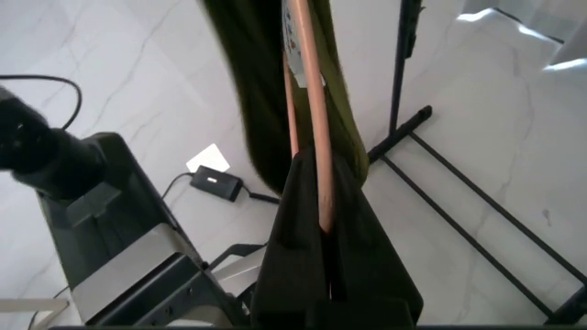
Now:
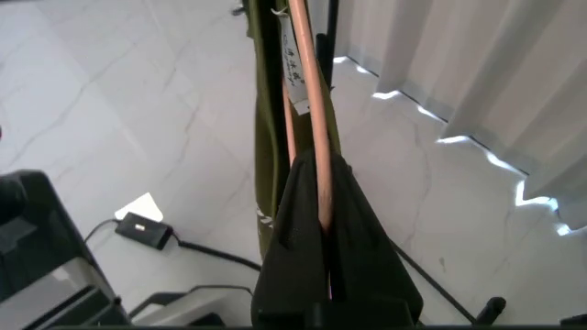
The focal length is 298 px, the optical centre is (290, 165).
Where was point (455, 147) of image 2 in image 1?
[570, 73]
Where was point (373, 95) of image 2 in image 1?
[458, 18]
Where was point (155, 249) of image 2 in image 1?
[228, 201]
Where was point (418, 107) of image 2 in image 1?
[520, 27]
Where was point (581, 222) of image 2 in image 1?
out of view
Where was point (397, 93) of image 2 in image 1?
[490, 11]
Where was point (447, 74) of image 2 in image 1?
out of view
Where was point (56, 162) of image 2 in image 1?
[131, 119]
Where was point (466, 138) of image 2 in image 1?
[584, 62]
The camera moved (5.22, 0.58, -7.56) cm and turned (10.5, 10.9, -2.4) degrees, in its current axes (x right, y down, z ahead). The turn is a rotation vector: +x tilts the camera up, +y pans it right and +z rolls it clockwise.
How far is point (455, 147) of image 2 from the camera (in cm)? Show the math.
Same point in image 1: (570, 73)
Lens distortion: too large to triangulate
Depth ≈ 136.3 cm
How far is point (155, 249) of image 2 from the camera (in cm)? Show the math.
Same point in image 1: (228, 201)
Lens distortion: small
Corrected for the turn = (228, 201) rotated by (-10.5, -10.9, 2.4) degrees = (159, 258)
Shift in y = 258 - 249 = 9 px, too small to triangulate
Depth ≈ 115.9 cm
